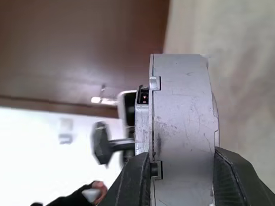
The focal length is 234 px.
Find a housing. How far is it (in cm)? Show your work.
Pixel: (183, 127)
Opposite edges: (149, 138), (217, 138)
Size in pixels = 217 - 149 = 68 px
Actual size: about 2.9 cm
Depth = focal length * actual size / size in pixels = 234 * 2.9 / 68 = 10.0 cm
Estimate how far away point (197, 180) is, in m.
0.099
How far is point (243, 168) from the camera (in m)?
0.077
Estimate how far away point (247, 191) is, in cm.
6.8
